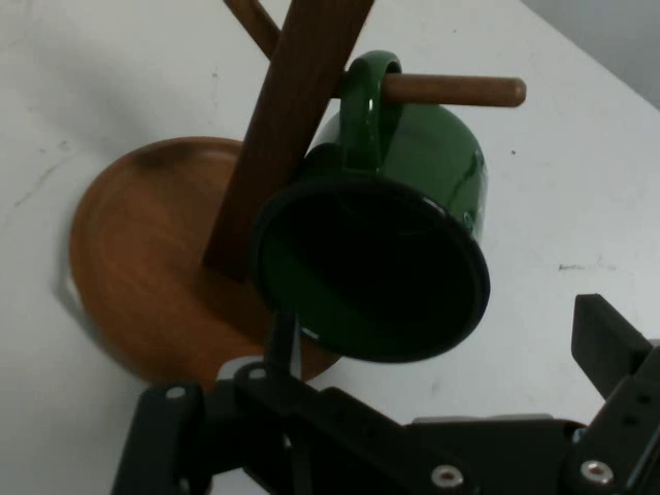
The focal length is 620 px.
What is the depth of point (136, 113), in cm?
34.6
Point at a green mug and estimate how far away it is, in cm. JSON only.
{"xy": [365, 248], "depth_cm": 28.2}
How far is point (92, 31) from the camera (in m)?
0.367
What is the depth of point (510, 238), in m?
0.417
